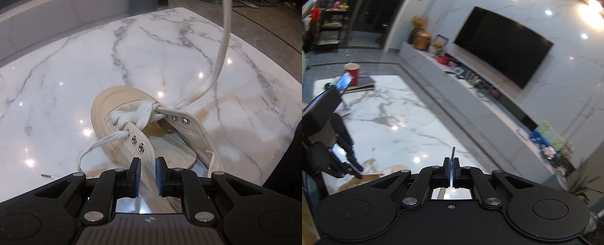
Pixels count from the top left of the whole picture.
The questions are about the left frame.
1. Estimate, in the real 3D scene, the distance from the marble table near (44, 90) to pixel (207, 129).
32.7 centimetres
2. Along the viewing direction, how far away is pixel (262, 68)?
43.4 centimetres
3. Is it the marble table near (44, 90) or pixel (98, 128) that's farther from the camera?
the marble table near (44, 90)
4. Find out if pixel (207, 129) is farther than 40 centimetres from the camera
no
